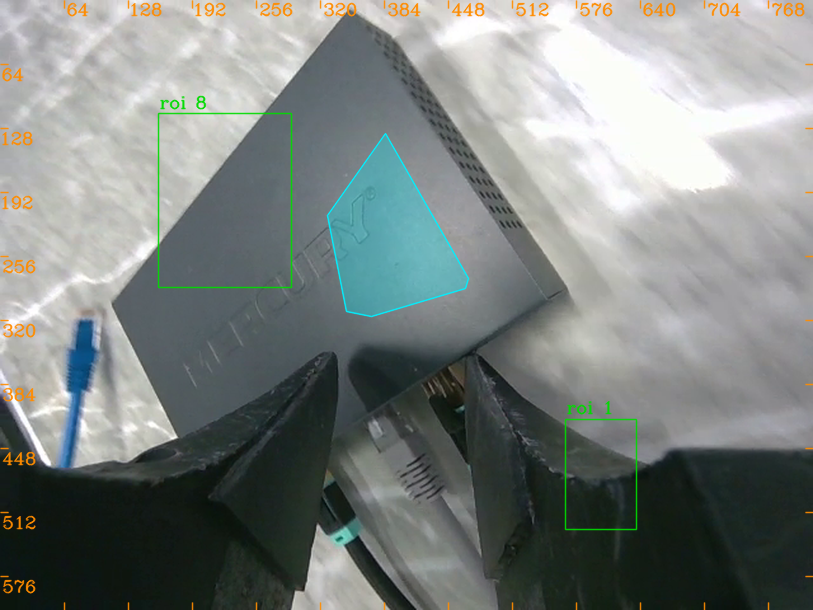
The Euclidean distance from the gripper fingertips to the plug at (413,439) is 1.6 inches.
